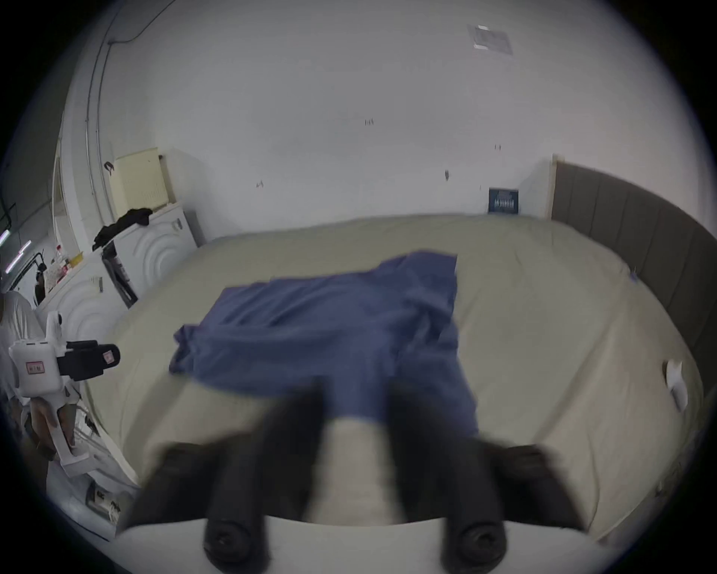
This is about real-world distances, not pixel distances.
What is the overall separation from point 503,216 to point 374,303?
841mm

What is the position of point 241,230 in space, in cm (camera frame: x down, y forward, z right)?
(-36.7, 119.1, -75.0)

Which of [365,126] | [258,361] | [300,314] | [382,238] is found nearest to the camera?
[258,361]

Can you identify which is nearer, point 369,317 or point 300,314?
point 369,317

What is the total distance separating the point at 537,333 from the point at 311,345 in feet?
1.276

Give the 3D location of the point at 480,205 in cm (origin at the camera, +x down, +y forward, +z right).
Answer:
(-41.3, 90.8, 61.5)

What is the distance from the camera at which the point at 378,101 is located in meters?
0.711

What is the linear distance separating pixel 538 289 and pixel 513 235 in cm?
34.1

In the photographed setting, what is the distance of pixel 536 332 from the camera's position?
0.280m

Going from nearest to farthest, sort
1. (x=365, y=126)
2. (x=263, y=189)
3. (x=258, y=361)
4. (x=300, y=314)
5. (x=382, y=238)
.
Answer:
(x=258, y=361) < (x=300, y=314) < (x=382, y=238) < (x=365, y=126) < (x=263, y=189)

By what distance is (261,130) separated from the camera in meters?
0.835

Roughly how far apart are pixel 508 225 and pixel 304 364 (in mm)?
866

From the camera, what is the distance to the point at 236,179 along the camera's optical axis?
3.308 ft

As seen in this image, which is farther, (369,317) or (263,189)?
(263,189)

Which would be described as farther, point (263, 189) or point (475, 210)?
point (263, 189)

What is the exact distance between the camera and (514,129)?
0.643 m

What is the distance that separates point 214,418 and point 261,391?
0.094 meters

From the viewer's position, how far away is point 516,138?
66.6 centimetres

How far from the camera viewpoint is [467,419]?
19.7cm

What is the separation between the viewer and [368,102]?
0.722 meters

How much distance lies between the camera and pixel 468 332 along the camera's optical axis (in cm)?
31.8

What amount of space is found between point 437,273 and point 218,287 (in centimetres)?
64.0

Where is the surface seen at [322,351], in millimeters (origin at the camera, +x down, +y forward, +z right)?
(100, 321, -57)
